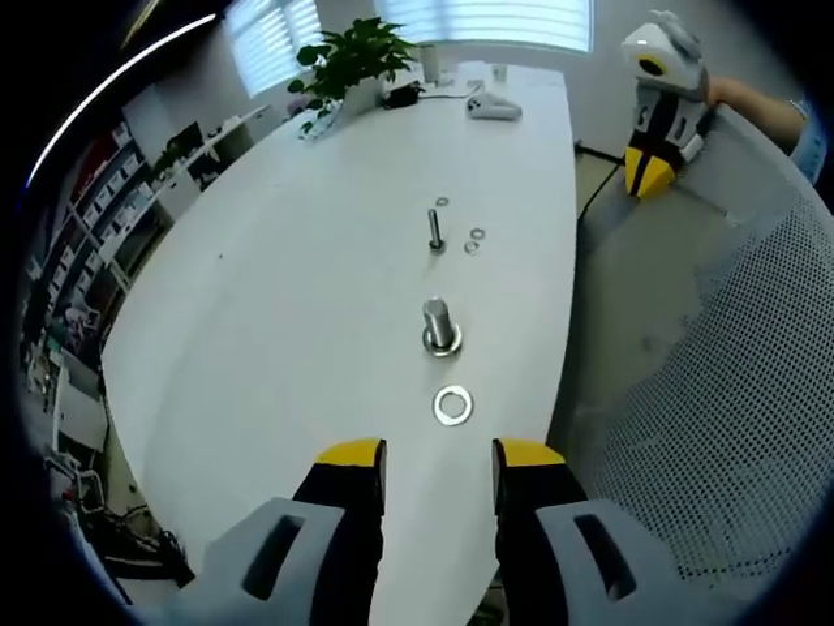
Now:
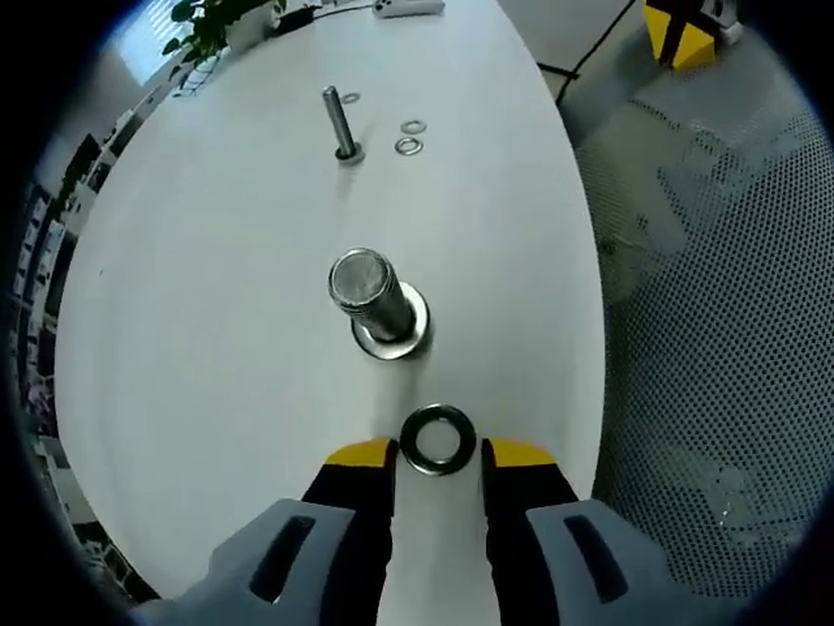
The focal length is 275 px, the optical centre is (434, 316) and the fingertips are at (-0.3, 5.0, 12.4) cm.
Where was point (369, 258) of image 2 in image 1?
[439, 301]
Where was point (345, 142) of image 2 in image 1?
[436, 238]
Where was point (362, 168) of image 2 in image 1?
[443, 257]
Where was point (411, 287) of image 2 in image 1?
[456, 325]
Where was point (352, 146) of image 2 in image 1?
[439, 242]
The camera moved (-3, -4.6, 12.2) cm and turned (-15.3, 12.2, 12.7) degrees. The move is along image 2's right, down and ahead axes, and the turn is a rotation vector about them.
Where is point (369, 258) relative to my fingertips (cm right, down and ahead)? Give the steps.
In image 1: (439, 301)
Lens distortion: small
With the camera's turn undone = (439, 301) rotated by (15.3, -12.2, -12.7) degrees = (366, 230)
Parallax in y = 230 − 258 = -28 px
Pixels from centre = 230 − 316 = -86 px
Depth = (focal length × move down − pixels from centre × move ahead) / parallax = (275 × (-4.6) − (-86) × 12.2) / (-28) = (-1265 − (-1049.2)) / (-28) = -215.8 / (-28) = 7.7 cm
Right of the camera = (x − centre x) × depth / focal length = (369 − 434) × 7.7 / 275 = -1.8 cm
Down from the camera = (y − centre y) × depth / focal length = (258 − 316) × 7.7 / 275 = -1.6 cm
Offset = (right, down, depth) − fingertips = (-1.8, -1.6, 7.7) − (-0.3, 5.0, 12.4) = (-1.5, -6.6, -4.7) cm
Between the fingers? no
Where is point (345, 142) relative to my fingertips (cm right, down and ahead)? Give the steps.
In image 1: (436, 238)
Lens distortion: too large to triangulate
Depth by eye ≈ 15.0 cm
Right of the camera ≈ -5.9 cm
Down from the camera ≈ -11.6 cm
Offset = (right, down, depth) − fingertips = (-5.9, -11.6, 15.0) − (-0.3, 5.0, 12.4) = (-5.6, -16.6, 2.6) cm
Between the fingers? no
